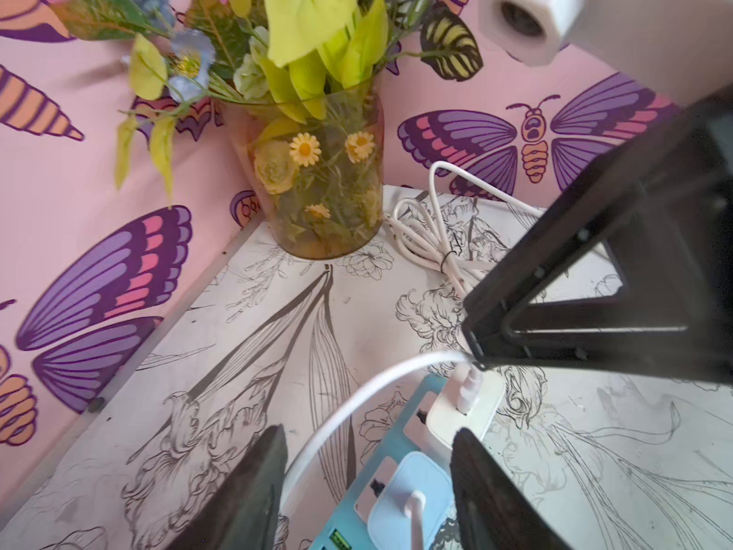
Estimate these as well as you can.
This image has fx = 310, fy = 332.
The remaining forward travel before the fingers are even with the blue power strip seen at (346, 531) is 1.2 inches.
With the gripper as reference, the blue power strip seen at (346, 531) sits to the left.
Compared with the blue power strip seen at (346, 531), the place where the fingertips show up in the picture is higher.
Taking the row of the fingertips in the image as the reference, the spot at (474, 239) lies above it.
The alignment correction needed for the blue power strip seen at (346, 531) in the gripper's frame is 0.5 inches to the left and 4.6 inches down.
